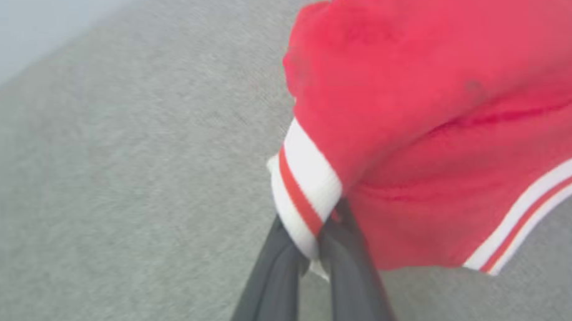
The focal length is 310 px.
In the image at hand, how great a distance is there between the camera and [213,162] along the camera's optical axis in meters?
0.200

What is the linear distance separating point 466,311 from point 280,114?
156mm

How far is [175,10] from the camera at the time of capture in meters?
0.285

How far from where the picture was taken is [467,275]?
14.8 cm

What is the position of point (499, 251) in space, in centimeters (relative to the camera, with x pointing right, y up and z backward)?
(10.5, -4.5, -13.7)

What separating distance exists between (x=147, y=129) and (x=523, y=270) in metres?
0.246

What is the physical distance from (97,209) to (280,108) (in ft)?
0.425

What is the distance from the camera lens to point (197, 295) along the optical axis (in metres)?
0.167

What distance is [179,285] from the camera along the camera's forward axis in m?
0.171

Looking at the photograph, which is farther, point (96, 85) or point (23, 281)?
point (96, 85)

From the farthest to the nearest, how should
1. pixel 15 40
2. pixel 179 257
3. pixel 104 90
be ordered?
pixel 15 40, pixel 104 90, pixel 179 257

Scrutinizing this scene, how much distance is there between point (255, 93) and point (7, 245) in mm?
183

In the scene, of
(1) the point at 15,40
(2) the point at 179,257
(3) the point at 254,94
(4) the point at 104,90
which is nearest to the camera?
(2) the point at 179,257

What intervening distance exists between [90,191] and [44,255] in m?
0.044

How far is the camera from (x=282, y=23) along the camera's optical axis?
0.244 metres

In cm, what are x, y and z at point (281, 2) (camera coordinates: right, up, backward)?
(-0.3, 13.2, -25.7)

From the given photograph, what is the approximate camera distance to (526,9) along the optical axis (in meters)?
0.125

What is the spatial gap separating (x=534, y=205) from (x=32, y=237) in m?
0.288

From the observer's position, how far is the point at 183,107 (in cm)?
22.5

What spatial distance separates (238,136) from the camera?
20.5 centimetres

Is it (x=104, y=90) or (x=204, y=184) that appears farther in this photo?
(x=104, y=90)

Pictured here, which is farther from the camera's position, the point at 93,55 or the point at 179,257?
the point at 93,55

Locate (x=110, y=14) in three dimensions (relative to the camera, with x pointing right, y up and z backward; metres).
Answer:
(-0.164, 0.138, -0.304)
